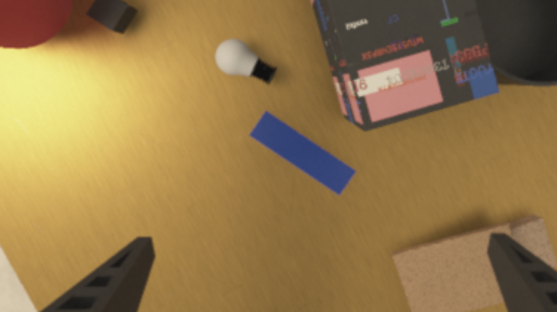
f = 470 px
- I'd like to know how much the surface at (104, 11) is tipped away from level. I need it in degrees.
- 0°
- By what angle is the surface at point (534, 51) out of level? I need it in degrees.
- 0°
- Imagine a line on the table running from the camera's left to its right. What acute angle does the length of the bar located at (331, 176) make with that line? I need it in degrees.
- 34°
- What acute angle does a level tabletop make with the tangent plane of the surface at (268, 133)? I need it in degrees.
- 0°
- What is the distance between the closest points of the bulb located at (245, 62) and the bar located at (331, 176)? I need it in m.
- 0.024 m
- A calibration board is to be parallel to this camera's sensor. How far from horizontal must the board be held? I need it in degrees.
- 9°
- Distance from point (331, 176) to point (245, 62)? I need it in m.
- 0.121 m
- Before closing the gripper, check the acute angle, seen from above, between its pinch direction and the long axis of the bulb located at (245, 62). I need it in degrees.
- 27°
